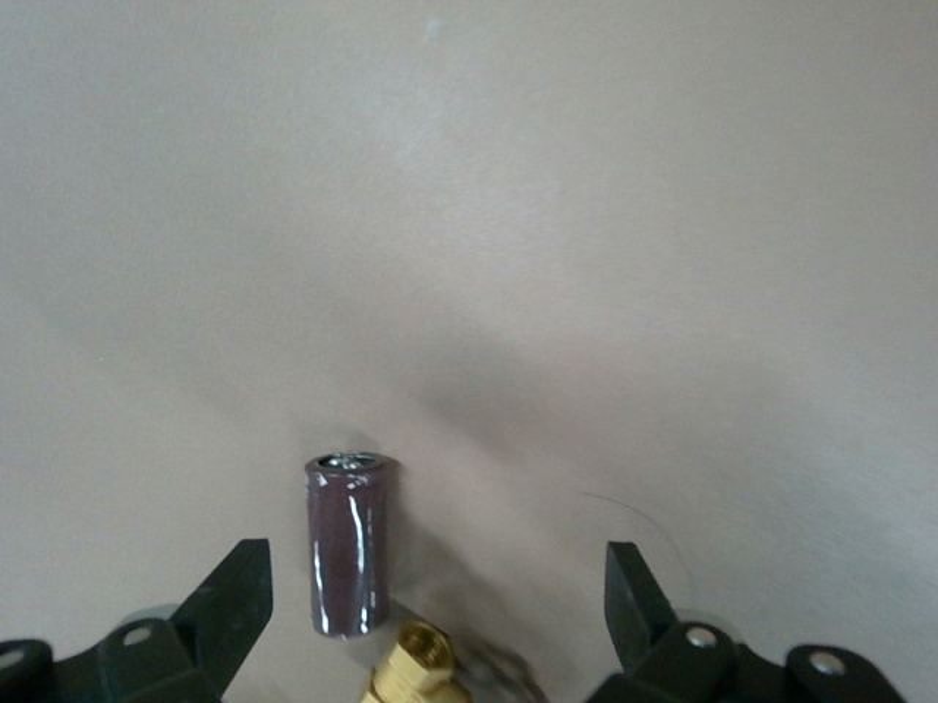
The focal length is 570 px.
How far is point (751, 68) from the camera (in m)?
0.187
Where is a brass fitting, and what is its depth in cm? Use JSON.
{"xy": [418, 659], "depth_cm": 20.3}
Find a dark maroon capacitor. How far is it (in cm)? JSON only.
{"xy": [349, 545], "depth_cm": 19.9}
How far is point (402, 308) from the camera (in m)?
0.214
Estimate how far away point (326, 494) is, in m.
0.199
